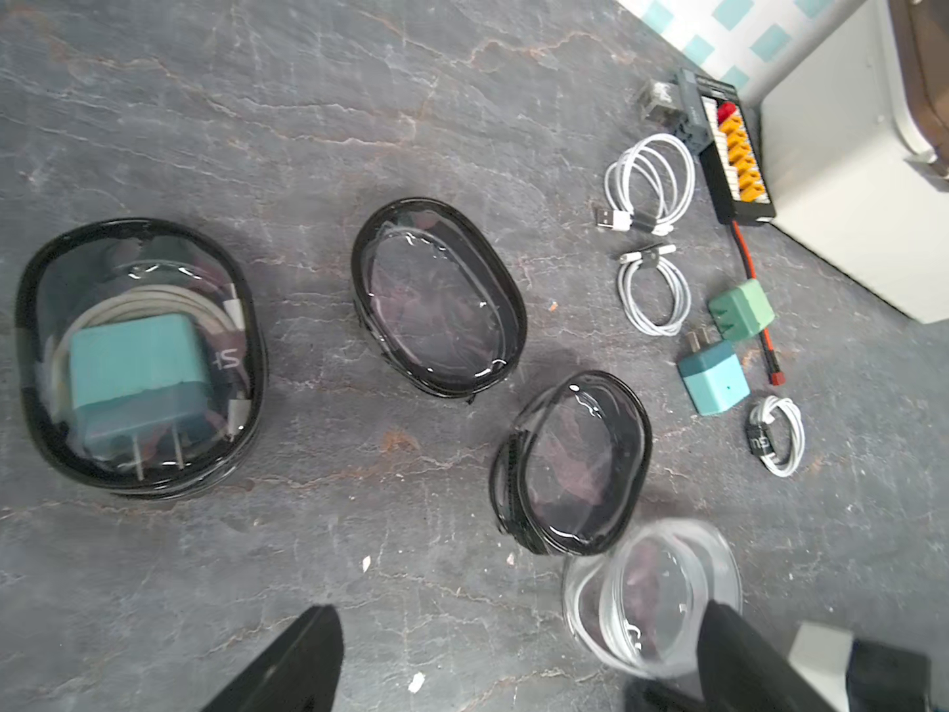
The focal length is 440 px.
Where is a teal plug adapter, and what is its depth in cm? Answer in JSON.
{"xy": [712, 373], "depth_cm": 33.0}
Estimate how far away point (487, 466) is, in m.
0.261
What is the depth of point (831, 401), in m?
0.441
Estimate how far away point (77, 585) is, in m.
0.173
